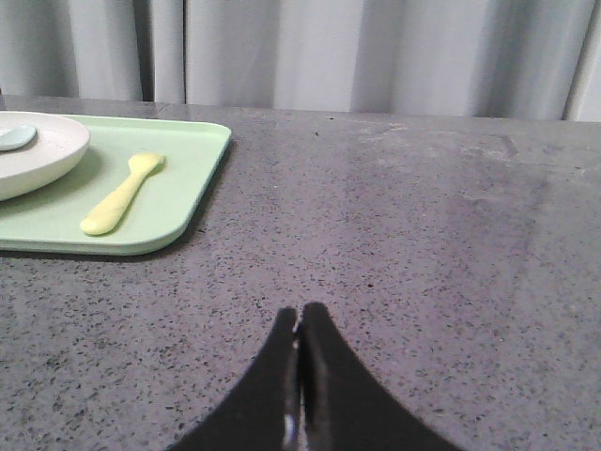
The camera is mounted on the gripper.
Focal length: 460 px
The depth of the fork @ (x=120, y=194) is 13.9 in.
From where the picture was taken, the plate @ (x=42, y=151) is about 16.8 in away.
From the viewpoint of this photo, the surface at (x=47, y=225) is 12.5 in away.
The distance between the lens and the surface at (x=61, y=41) is 25.2 in.
In this image, the surface at (x=168, y=124) is behind the surface at (x=456, y=335) by roughly 10.8 in.
When the surface at (x=383, y=255) and the surface at (x=269, y=113) are compared by camera distance, the farther is the surface at (x=269, y=113).
The surface at (x=315, y=41) lies at roughly 24.3 in from the camera.
